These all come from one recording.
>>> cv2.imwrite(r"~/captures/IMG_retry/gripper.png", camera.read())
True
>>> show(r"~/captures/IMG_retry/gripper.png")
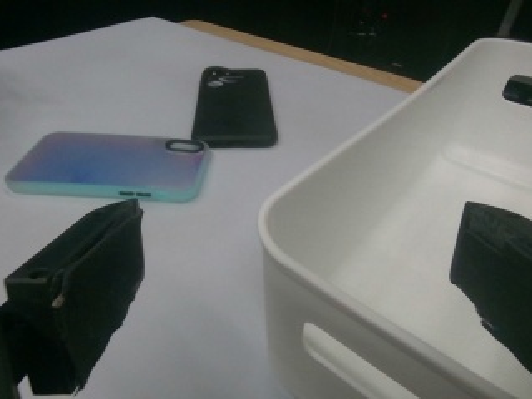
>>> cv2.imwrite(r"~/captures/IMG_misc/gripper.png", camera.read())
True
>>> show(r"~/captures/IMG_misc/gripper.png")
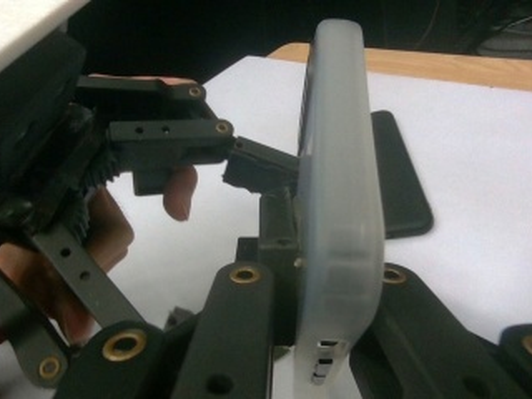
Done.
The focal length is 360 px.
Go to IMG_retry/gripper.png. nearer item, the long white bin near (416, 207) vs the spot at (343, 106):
the long white bin near (416, 207)
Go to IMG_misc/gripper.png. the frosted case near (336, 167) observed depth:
6 centimeters
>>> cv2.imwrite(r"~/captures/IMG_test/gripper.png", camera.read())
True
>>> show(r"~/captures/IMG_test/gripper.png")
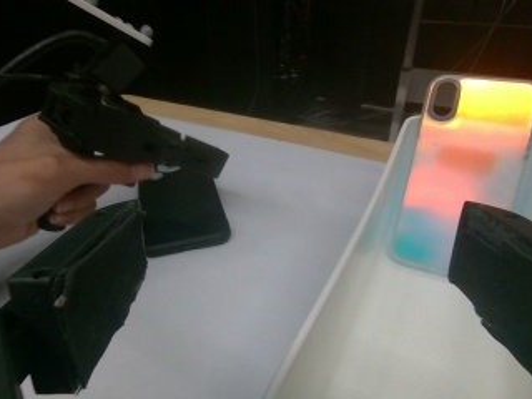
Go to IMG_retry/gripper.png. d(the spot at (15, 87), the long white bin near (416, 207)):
44 centimeters
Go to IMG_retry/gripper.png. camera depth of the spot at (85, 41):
53 centimeters
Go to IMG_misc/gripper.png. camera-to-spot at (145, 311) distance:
29 centimeters
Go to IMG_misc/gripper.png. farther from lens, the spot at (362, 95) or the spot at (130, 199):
the spot at (130, 199)
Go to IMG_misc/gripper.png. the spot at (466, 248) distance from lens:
24 centimeters
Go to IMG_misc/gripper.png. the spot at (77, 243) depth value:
11 centimeters
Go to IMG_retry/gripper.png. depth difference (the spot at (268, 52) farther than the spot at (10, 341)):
45 centimeters
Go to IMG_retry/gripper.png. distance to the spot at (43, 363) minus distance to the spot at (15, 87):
-35 centimeters
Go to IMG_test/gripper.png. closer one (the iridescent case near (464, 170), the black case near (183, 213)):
the iridescent case
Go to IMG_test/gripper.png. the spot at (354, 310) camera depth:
23 centimeters
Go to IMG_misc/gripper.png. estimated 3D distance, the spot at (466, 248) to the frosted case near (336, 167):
22 centimeters
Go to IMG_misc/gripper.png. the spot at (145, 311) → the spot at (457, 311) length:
22 centimeters
